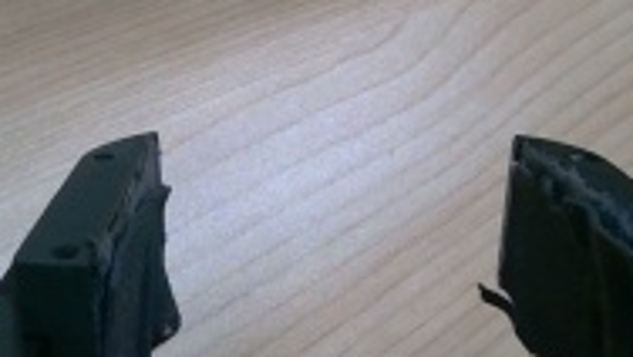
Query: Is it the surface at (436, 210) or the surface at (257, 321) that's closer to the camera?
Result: the surface at (257, 321)
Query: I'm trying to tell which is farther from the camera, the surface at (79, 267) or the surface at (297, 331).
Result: the surface at (297, 331)
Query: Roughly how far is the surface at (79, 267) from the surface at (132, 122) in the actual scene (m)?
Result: 0.098 m
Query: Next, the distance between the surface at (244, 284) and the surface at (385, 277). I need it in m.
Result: 0.034 m
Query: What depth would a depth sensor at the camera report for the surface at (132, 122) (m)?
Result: 0.164 m
